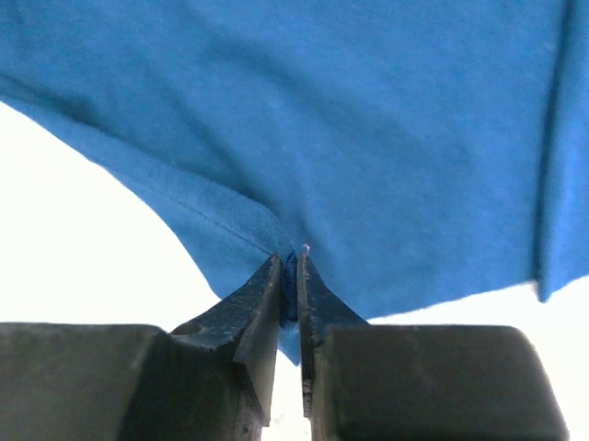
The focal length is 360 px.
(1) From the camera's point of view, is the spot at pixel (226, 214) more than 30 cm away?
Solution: no
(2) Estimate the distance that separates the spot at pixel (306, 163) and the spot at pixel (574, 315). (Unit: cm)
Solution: 23 cm
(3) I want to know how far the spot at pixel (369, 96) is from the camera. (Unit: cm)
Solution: 16 cm
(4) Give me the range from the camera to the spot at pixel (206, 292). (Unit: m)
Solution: 0.20 m
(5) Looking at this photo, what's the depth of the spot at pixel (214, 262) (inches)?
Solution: 7 in
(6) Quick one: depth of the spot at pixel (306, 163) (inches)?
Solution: 7 in
